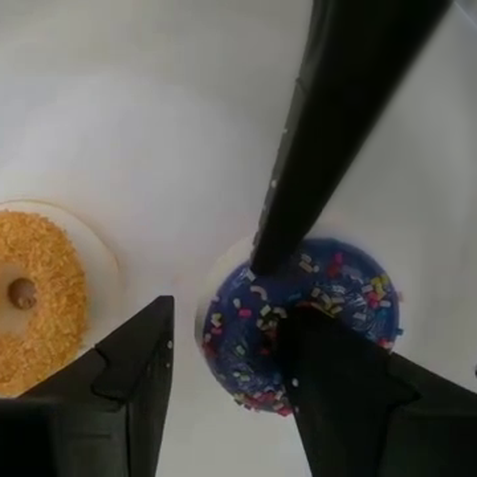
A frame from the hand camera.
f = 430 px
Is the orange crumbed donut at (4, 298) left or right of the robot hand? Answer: left
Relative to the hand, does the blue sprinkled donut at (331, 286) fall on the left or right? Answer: right
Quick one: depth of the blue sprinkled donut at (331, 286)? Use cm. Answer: 9.1
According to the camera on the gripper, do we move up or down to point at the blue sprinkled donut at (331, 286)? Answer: up
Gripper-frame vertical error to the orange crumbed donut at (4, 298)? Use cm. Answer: up by 0.9
